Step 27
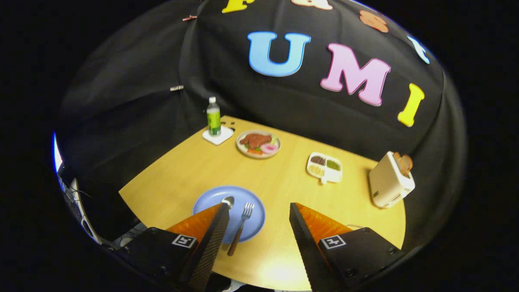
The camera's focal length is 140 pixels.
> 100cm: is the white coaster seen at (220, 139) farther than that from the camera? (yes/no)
No.
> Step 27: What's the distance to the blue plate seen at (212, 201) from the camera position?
38cm or so.
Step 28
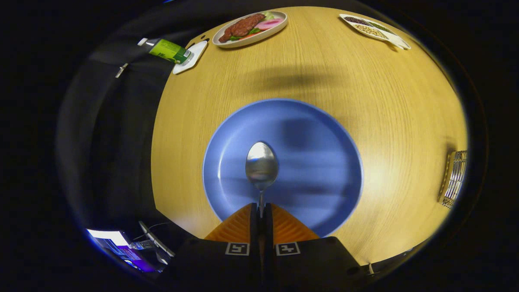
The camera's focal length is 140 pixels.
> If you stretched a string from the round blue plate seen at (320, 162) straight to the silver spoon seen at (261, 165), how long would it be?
Roughly 7cm.
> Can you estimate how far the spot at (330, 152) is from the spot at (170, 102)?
It comes to 42cm.
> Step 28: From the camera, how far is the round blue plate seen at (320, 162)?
Depth: 15cm.
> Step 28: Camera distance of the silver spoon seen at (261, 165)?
About 17cm from the camera.
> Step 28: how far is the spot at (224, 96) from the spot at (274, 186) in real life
Estimated: 20cm.
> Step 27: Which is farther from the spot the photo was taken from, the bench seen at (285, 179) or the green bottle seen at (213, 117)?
The more distant is the green bottle.
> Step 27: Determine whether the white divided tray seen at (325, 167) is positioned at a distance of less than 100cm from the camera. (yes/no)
Yes.
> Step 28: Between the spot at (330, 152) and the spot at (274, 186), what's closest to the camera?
The spot at (330, 152) is nearer the lens.
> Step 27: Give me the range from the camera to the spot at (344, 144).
Roughly 75cm from the viewpoint.
